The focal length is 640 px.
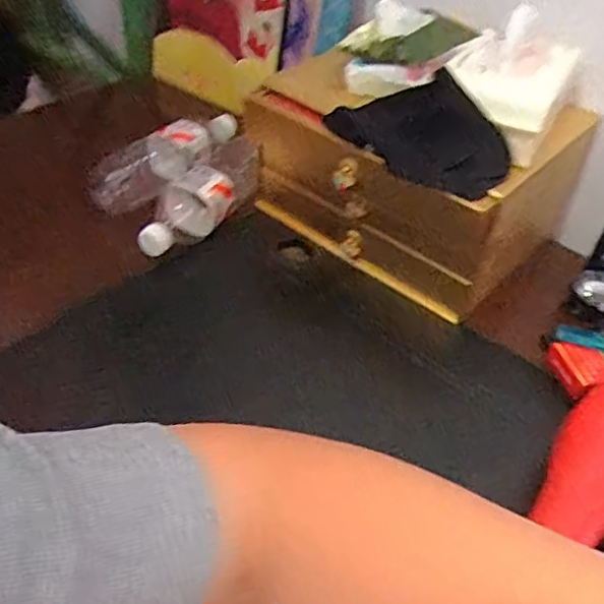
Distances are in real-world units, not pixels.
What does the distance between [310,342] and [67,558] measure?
0.51 metres

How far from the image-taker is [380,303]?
0.74 meters

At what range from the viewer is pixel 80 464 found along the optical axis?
0.874 ft

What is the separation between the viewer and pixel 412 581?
0.28 m

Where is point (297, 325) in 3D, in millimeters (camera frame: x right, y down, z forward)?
(-5, 27, 742)

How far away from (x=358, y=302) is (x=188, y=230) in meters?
0.22

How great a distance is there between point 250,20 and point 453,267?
19.06 inches

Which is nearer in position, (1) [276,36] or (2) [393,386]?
(2) [393,386]

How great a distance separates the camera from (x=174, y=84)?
1.05 m

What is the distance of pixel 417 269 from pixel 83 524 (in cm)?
52.8

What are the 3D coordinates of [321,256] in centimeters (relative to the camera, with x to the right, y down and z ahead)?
(2.4, -5.4, 76.9)

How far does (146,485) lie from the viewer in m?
0.27

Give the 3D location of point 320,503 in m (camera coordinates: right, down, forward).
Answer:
(0.009, 0.092, 0.294)

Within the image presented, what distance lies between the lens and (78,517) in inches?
9.70

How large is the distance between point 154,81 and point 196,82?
0.07m

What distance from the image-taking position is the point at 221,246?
76.9 cm

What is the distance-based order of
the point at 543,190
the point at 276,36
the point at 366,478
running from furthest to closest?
the point at 276,36
the point at 543,190
the point at 366,478

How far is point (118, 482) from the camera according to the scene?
267mm

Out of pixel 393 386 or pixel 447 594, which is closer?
pixel 447 594

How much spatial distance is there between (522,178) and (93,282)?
46.5 centimetres

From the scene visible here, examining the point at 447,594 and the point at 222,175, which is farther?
the point at 222,175

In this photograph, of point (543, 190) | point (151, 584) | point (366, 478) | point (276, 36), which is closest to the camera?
point (151, 584)

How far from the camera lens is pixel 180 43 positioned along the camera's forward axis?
0.98 meters
